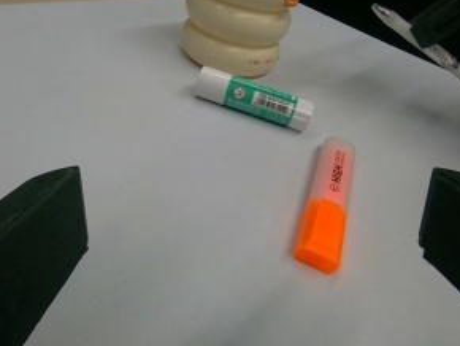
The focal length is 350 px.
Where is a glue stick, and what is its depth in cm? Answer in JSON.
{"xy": [221, 88], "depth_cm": 28.2}
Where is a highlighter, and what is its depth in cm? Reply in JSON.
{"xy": [319, 248], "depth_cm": 18.5}
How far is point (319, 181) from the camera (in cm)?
22.9
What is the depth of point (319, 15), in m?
0.580
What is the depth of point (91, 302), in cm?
15.0
